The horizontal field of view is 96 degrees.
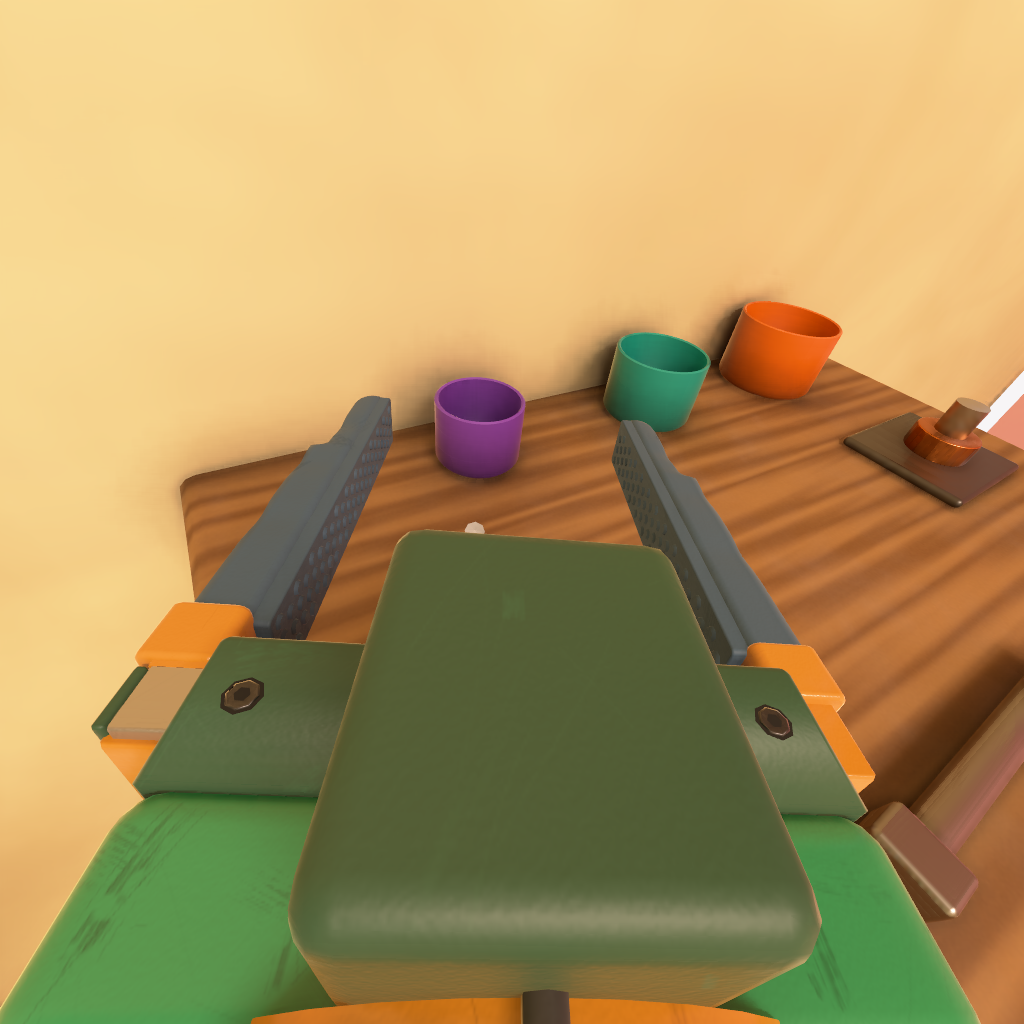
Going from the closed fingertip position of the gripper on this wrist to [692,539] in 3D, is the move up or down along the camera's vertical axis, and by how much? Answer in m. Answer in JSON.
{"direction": "down", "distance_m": 0.036}

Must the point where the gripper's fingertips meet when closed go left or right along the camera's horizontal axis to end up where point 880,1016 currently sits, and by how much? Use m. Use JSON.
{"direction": "right", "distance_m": 0.033}

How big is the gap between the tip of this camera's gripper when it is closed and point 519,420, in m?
0.126

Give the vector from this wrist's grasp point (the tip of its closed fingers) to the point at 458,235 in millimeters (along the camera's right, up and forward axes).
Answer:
(-29, 134, 105)

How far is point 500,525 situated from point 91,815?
1.661 ft

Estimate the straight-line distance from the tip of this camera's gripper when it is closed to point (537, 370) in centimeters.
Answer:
22.1

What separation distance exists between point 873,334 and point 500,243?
628 mm

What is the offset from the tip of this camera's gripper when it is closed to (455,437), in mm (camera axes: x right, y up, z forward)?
(-33, 16, 117)

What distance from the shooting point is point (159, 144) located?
18.8cm

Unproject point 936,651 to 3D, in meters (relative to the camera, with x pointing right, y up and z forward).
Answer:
(0.221, -0.073, 0.239)

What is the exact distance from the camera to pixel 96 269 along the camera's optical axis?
202 mm

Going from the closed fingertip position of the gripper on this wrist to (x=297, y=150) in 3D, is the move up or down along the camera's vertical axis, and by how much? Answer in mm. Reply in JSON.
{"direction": "up", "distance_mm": 137}

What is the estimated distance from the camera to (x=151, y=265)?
8.29 inches

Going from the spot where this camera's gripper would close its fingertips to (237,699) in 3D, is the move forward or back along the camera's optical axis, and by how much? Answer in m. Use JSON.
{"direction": "back", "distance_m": 0.111}

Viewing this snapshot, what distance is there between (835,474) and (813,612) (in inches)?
6.05

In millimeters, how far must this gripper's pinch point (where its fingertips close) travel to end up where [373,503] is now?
141

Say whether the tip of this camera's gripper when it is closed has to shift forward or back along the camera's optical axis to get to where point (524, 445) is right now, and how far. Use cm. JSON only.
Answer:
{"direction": "forward", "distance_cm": 17.2}

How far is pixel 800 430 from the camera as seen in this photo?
1.291ft

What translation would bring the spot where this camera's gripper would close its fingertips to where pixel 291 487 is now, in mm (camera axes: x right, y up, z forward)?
(-50, -24, -58)

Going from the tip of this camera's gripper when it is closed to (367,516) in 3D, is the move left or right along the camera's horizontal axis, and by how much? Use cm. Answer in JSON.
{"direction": "left", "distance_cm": 8.3}
